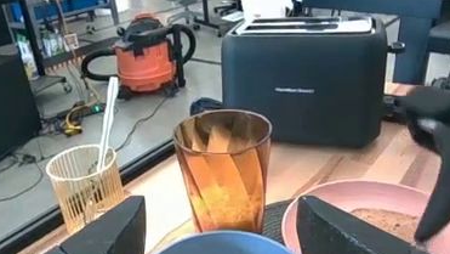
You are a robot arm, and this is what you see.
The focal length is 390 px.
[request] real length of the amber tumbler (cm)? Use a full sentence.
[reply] The longest measurement of the amber tumbler is around 11.7 centimeters.
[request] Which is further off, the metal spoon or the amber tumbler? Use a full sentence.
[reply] Comparing the amber tumbler and the metal spoon, the more distant object is the metal spoon.
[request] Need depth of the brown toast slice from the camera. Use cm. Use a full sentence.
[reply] The camera's distance to the brown toast slice comes out to 45.0 centimeters.
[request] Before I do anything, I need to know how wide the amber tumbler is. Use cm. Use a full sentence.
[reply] A gripper closing on the amber tumbler needs an opening of about 7.7 centimeters.
